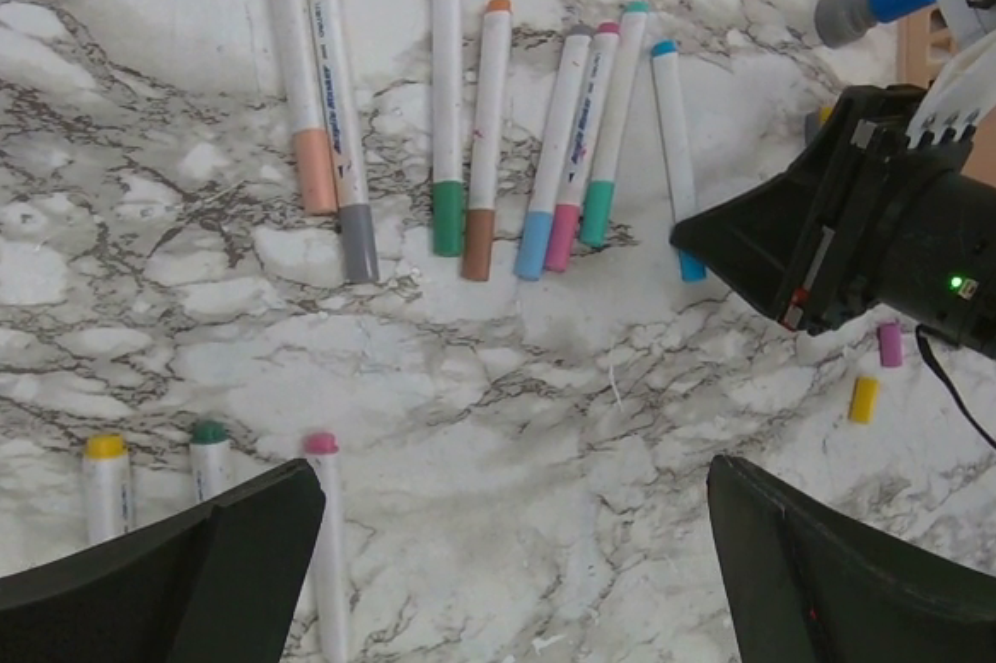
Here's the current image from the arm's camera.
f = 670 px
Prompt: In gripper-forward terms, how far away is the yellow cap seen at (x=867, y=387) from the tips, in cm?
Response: 20.5 cm

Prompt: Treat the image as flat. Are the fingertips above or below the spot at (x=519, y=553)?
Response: above

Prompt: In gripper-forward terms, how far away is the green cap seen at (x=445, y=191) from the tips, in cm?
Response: 16.3 cm

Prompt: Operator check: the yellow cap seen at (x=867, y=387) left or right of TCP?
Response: right

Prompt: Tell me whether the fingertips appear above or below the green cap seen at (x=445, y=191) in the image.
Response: below

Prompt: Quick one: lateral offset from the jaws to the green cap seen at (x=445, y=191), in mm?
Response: left: 33 mm

